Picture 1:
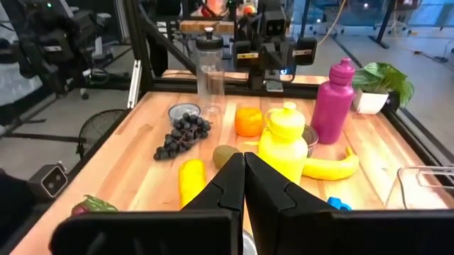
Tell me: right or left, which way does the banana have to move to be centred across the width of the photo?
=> left
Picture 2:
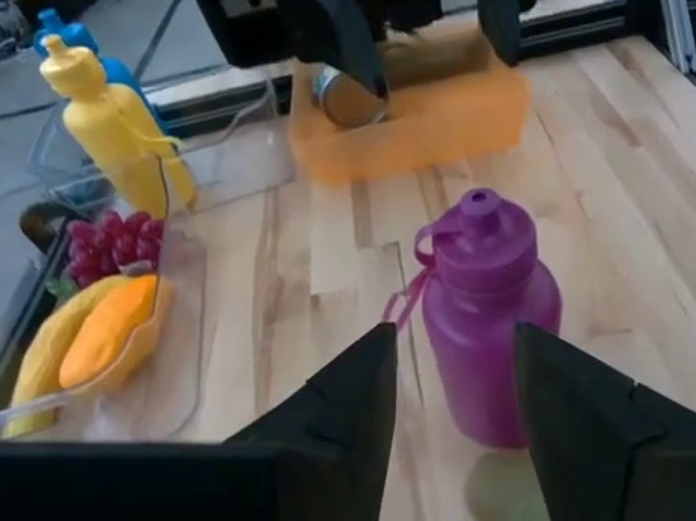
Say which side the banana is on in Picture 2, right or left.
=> left
